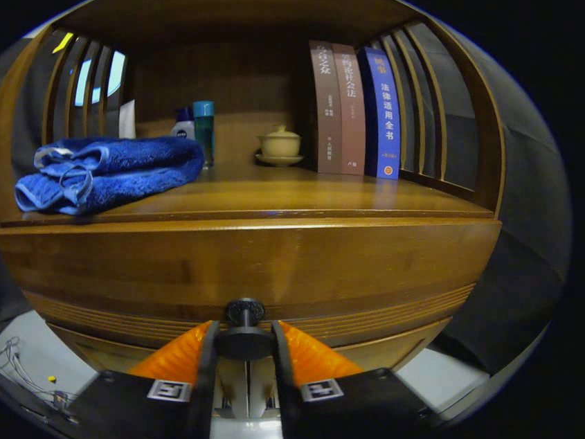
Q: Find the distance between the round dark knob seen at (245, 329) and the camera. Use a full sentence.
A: Looking through the camera, the round dark knob seen at (245, 329) is about 10.2 cm away.
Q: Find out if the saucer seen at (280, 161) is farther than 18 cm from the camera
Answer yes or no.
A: Yes
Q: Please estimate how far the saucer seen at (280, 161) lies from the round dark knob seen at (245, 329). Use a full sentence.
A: Going straight from the saucer seen at (280, 161) to the round dark knob seen at (245, 329) covers 31.2 cm.
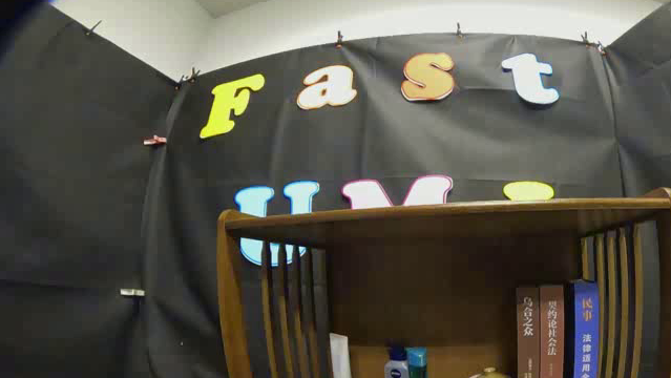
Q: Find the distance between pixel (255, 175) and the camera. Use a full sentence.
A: Looking through the camera, pixel (255, 175) is about 122.8 cm away.
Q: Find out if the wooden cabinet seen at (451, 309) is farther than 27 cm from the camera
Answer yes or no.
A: Yes
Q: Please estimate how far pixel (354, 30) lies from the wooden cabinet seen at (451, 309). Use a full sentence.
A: Going straight from pixel (354, 30) to the wooden cabinet seen at (451, 309) covers 134.1 cm.
